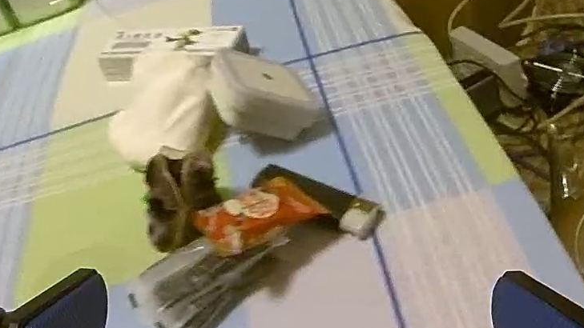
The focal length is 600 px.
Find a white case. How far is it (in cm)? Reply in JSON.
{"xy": [258, 96], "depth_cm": 37.1}
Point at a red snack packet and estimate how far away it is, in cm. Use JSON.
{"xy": [249, 219], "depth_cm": 30.0}
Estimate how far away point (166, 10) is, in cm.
58.4
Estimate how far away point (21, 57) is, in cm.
58.3
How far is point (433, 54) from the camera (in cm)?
44.9
